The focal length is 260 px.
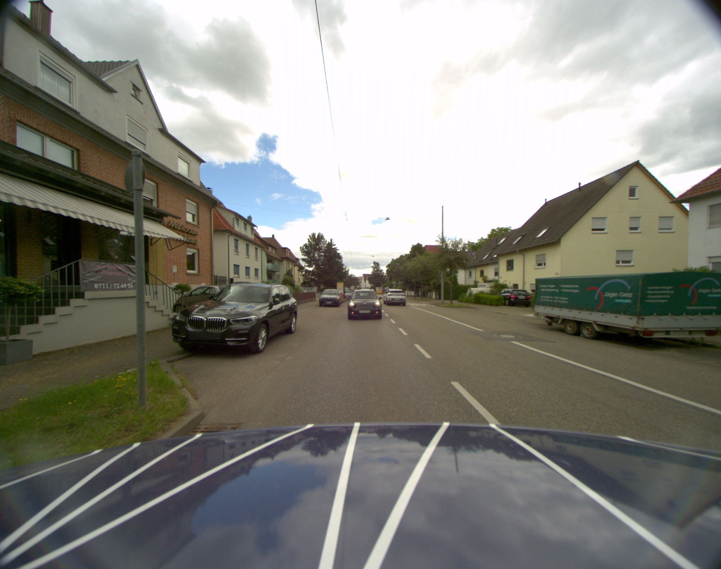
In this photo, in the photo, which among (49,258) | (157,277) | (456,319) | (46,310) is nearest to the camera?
(46,310)

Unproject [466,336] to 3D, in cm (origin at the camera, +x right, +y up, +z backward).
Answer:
(376, -186, -938)

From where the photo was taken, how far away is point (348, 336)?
30.6ft

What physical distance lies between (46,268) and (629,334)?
16.2 m

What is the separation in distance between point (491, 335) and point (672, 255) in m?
24.6

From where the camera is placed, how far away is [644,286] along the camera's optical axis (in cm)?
687

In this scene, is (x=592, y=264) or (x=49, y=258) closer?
(x=49, y=258)

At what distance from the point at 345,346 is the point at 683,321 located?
8888 mm

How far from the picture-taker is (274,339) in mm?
8851

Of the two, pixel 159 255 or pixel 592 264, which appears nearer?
pixel 159 255

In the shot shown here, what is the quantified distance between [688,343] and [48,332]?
1560 cm

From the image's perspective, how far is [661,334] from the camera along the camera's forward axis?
22.5 ft

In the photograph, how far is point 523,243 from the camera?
2762cm

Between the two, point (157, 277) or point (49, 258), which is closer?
point (49, 258)

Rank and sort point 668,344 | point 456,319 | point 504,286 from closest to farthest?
point 668,344
point 456,319
point 504,286

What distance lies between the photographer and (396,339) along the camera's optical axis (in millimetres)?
8781

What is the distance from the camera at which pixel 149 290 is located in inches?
406

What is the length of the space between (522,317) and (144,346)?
18480 millimetres

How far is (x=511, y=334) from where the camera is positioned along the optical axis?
10127 mm

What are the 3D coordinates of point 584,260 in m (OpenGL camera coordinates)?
(18.47, 1.99, -22.08)

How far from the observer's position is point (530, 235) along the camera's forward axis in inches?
1104

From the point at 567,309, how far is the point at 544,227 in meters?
21.7

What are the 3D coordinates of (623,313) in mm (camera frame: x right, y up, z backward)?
(7185, -805, -7286)
